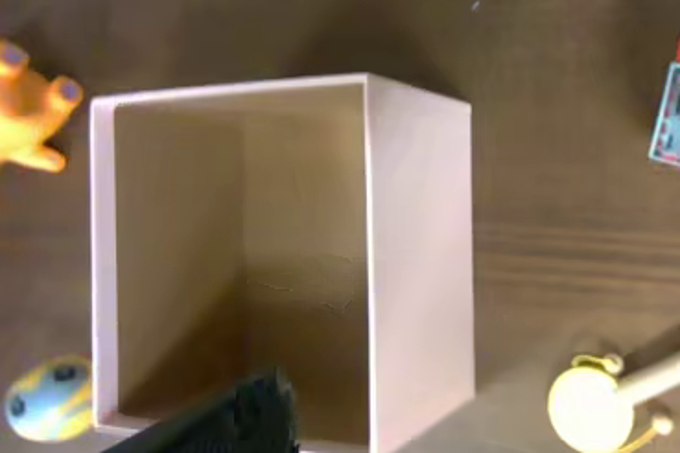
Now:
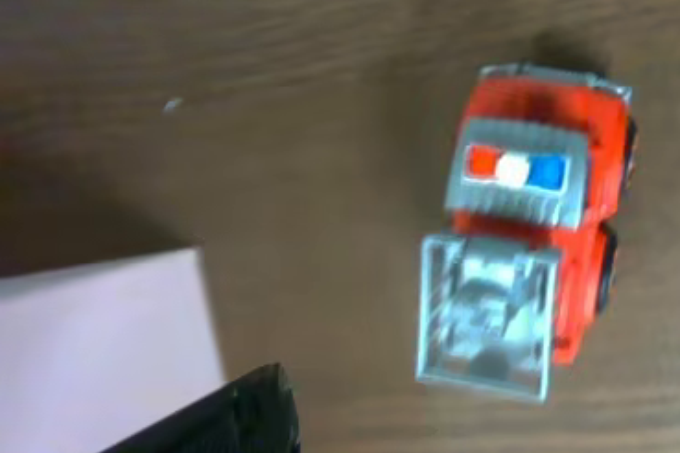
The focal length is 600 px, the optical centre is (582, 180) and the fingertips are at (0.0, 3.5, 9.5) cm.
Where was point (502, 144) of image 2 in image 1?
out of view
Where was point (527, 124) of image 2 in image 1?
out of view
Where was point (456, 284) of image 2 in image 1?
out of view
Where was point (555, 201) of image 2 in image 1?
out of view
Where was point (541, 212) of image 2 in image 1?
out of view
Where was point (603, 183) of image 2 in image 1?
out of view
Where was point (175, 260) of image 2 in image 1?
[462, 107]
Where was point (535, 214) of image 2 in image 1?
out of view
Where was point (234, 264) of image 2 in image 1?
[501, 120]
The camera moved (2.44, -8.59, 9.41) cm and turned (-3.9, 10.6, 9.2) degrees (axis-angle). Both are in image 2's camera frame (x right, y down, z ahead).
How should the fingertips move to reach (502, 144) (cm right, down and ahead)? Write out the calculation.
In image 1: out of view, so can't triangulate
Depth ≈ 17.4 cm
Right of the camera = (x − centre x) × depth / focal length = (502 − 582) × 17.4 / 600 = -2.3 cm
Down from the camera = (y − centre y) × depth / focal length = (144 − 180) × 17.4 / 600 = -1.0 cm
From the fingertips = (right, down, depth) − fingertips = (-2.3, -1.0, 17.4) − (0.0, 3.5, 9.5) = (-2.3, -4.5, 7.9) cm
Would the fingertips close on that exact spot? no
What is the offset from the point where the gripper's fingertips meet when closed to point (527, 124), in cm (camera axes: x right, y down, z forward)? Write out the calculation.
In image 1: out of view, so can't triangulate
Depth ≈ 17.8 cm
Right of the camera = (x − centre x) × depth / focal length = (527 − 582) × 17.8 / 600 = -1.6 cm
Down from the camera = (y − centre y) × depth / focal length = (124 − 180) × 17.8 / 600 = -1.7 cm
From the fingertips = (right, down, depth) − fingertips = (-1.6, -1.7, 17.8) − (0.0, 3.5, 9.5) = (-1.6, -5.2, 8.3) cm
Would the fingertips close on that exact spot? no
